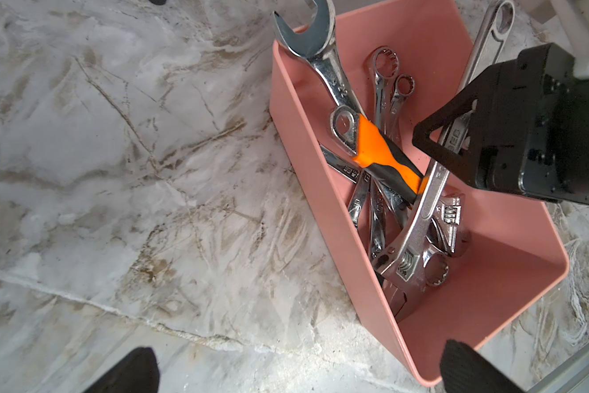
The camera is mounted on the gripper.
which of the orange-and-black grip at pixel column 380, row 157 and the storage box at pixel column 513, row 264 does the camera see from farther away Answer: The storage box is farther.
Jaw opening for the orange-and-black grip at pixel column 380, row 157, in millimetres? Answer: 26 millimetres, roughly.
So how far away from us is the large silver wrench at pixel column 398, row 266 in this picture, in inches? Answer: Somewhere near 9.3 inches.
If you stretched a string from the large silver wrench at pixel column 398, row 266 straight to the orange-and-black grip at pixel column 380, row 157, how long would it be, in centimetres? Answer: ~8.5 centimetres
